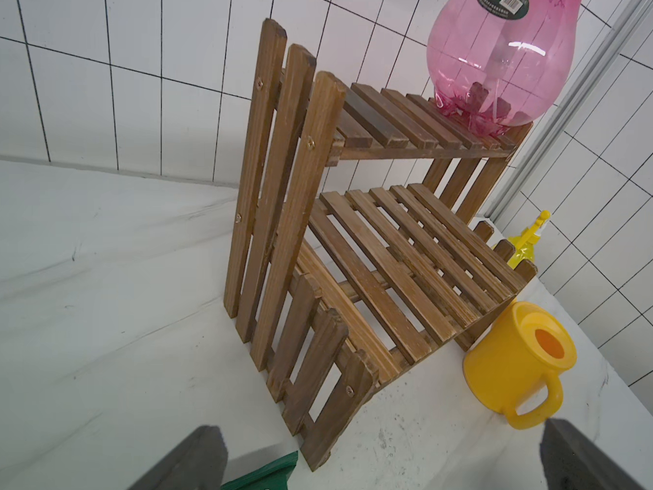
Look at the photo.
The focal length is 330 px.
Query: What's the left-right and up-down distance between where the gripper is pointing and the pink sprayer seen at x=501, y=41 in mm? Use a full sentence.
Result: Getting the TCP in line with the pink sprayer seen at x=501, y=41 takes 115 millimetres right and 109 millimetres up.
Query: Tell me how much farther the gripper must advance to line up with the pink sprayer seen at x=501, y=41. Give it in mm. Use a full sentence.
Result: The along-axis distance from the fingertips to the pink sprayer seen at x=501, y=41 works out to 269 millimetres.
Query: What's the distance from the claw tips to the yellow watering can seen at x=520, y=357 in mm? Use a full sentence.
Result: The yellow watering can seen at x=520, y=357 lies roughly 349 millimetres from the fingertips.
